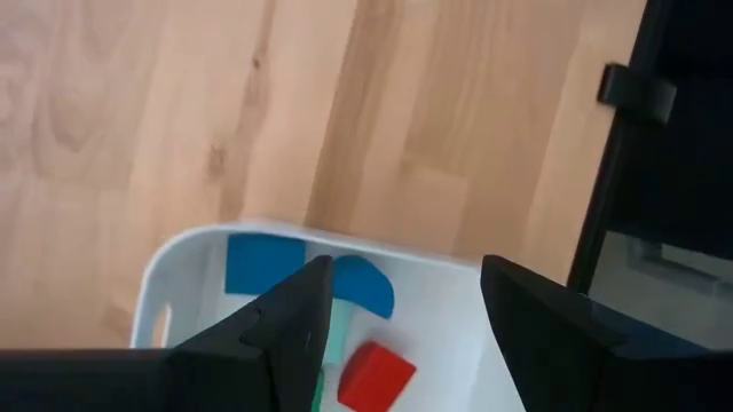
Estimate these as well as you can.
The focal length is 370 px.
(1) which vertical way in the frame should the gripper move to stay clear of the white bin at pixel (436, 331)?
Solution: up
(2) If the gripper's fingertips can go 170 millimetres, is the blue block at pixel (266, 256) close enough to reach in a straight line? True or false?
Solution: true
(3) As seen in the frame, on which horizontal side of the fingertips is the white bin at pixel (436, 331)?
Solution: right
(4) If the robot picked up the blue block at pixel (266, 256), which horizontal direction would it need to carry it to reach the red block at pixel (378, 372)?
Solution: right
